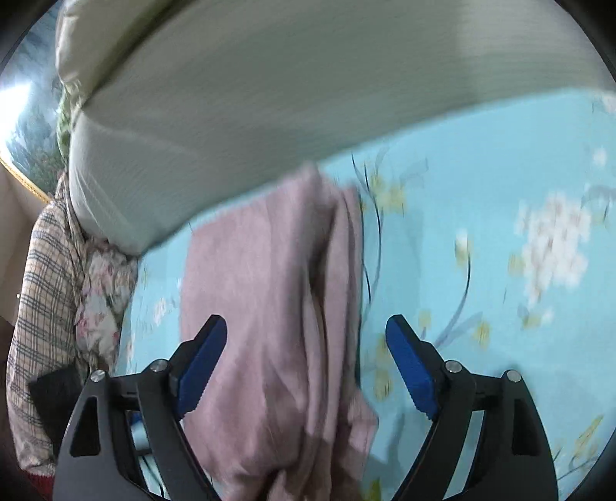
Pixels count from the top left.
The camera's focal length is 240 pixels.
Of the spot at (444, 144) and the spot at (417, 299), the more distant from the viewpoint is the spot at (444, 144).
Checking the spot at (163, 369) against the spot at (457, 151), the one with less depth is the spot at (163, 369).
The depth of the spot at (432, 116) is 182 mm.
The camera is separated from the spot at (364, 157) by 224 mm.
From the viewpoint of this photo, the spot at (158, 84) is 179 mm away.
